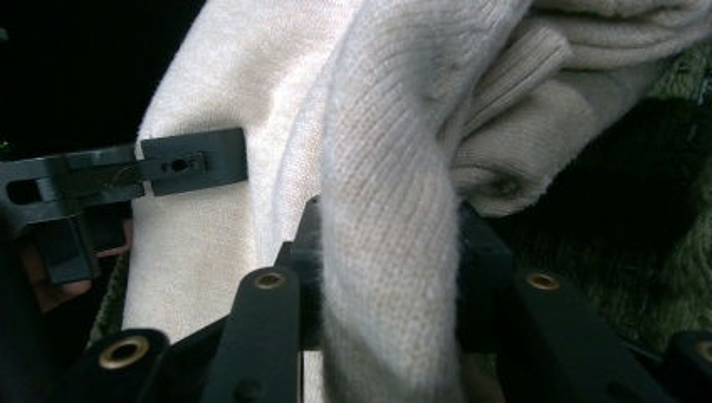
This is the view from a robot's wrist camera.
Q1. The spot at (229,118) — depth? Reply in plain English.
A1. The spot at (229,118) sits about 167 mm away.

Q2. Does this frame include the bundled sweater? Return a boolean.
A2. True

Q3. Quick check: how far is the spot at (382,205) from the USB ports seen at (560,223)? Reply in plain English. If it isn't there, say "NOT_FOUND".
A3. NOT_FOUND

